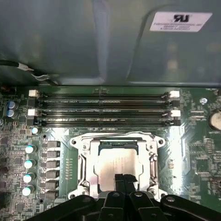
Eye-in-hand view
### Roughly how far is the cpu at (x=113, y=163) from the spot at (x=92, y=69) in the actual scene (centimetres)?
About 10 cm.

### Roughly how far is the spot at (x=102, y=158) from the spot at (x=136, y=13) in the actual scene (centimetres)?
About 14 cm.

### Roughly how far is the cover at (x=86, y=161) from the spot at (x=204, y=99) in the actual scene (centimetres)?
About 15 cm.

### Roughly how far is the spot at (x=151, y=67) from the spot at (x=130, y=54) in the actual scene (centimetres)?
About 3 cm.

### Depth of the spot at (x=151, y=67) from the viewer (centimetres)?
About 16 cm.

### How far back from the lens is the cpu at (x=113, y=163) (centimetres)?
About 19 cm.

